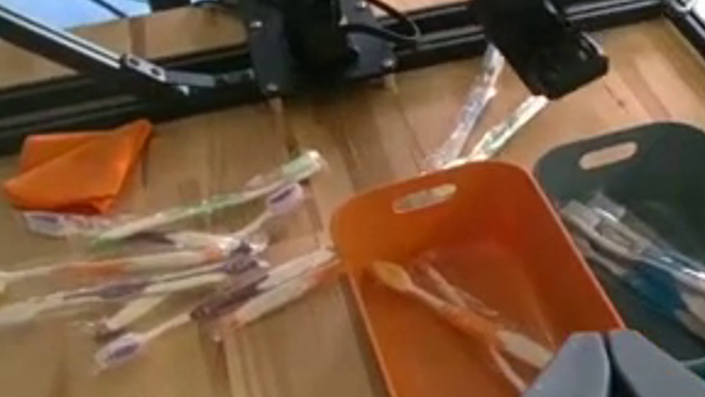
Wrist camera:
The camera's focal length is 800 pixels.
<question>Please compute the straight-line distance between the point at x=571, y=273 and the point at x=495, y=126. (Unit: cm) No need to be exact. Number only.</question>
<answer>24</answer>
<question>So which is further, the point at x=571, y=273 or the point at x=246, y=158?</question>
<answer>point at x=246, y=158</answer>
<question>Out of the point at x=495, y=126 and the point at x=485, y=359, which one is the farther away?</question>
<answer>point at x=495, y=126</answer>
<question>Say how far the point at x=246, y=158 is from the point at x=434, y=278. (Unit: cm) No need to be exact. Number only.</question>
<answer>23</answer>
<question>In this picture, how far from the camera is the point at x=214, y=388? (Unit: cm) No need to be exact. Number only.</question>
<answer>56</answer>
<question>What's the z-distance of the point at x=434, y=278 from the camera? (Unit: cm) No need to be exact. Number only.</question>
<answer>58</answer>
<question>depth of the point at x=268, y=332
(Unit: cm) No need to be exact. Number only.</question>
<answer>59</answer>
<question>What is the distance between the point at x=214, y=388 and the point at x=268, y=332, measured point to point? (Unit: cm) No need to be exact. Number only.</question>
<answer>5</answer>
